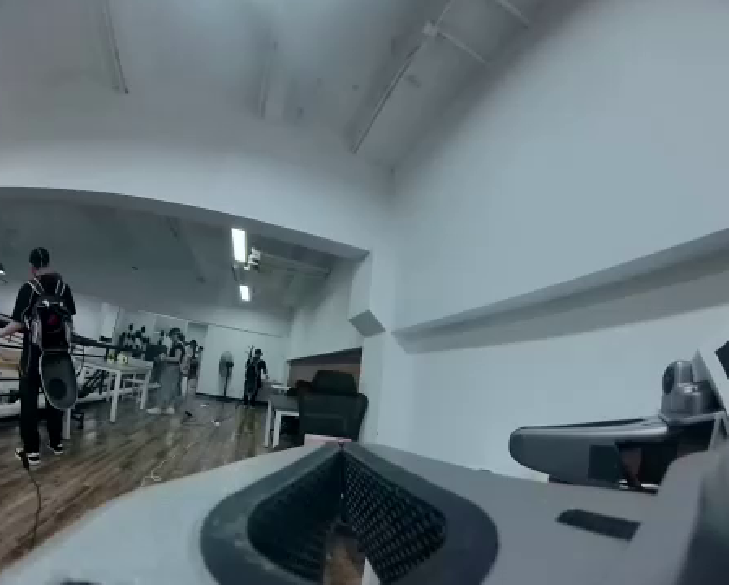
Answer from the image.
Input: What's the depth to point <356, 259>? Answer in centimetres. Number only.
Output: 215.3
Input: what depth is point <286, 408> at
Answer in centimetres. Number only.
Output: 212.5
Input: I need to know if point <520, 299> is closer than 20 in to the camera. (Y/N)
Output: N
